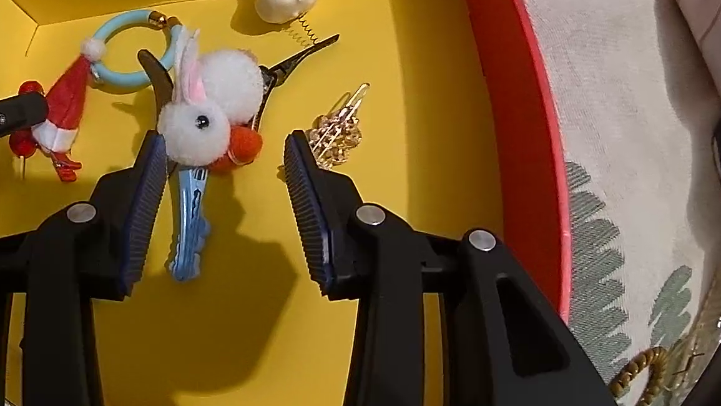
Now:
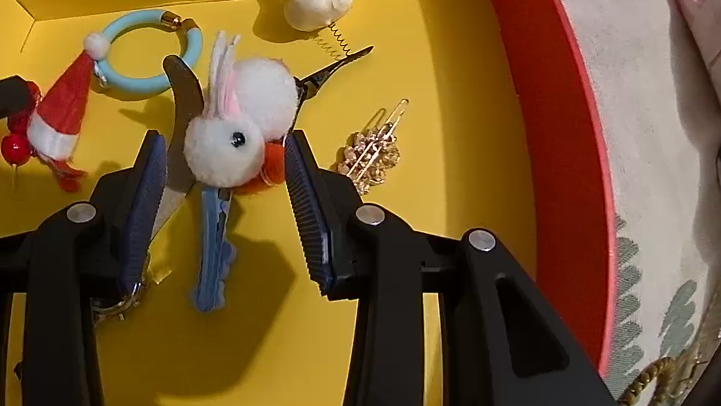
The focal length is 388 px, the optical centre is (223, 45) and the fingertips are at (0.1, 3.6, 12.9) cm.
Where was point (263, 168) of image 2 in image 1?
[230, 147]
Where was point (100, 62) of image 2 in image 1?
[96, 63]
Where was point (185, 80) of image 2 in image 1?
[157, 71]
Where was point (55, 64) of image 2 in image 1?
[55, 65]
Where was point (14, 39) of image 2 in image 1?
[18, 44]
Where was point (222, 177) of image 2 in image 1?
[190, 155]
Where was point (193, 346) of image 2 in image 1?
[173, 315]
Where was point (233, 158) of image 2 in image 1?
[199, 138]
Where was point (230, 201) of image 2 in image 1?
[204, 180]
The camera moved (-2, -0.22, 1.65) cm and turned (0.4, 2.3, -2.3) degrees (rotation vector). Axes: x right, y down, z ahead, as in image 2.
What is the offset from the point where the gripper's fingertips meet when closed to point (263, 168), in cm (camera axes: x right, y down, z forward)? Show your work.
Same point in image 1: (230, 147)
Lens distortion: small
Corrected for the turn = (230, 147) rotated by (-0.4, -2.3, 2.3) degrees = (210, 150)
Shift in x = 210 - 263 = -53 px
Pixels from centre = 210 - 223 = -13 px
Depth = (focal length * move right - pixels from centre * move ahead) / shift = (388 * (-2) - (-13) * 1.65) / (-53) = (-776 - (-21.45)) / (-53) = -754.55 / (-53) = 14.2 cm
Right of the camera ≈ 1.6 cm
Down from the camera ≈ 4.7 cm
From the fingertips = (right, down, depth) - fingertips = (1.6, 4.7, 14.2) - (0.1, 3.6, 12.9) = (1.5, 1.1, 1.3) cm
Is that point where the fingertips would close? maybe
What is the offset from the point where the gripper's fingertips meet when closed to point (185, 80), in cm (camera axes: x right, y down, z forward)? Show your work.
Same point in image 1: (157, 71)
Lens distortion: small
Corrected for the turn = (157, 71) rotated by (-0.4, -2.3, 2.3) degrees = (140, 71)
Shift in x = 140 - 185 = -45 px
Pixels from centre = 140 - 223 = -83 px
Depth = (focal length * move right - pixels from centre * move ahead) / shift = (388 * (-2) - (-83) * 1.65) / (-45) = (-776 - (-136.95)) / (-45) = -639.05 / (-45) = 14.2 cm
Right of the camera = (x - centre x) * depth / focal length = (185 - 223) * 14.2 / 388 = -1.4 cm
Down from the camera = (y - centre y) * depth / focal length = (80 - 45) * 14.2 / 388 = 1.3 cm
From the fingertips = (right, down, depth) - fingertips = (-1.4, 1.3, 14.2) - (0.1, 3.6, 12.9) = (-1.5, -2.3, 1.3) cm
Is that point where the fingertips would close? no
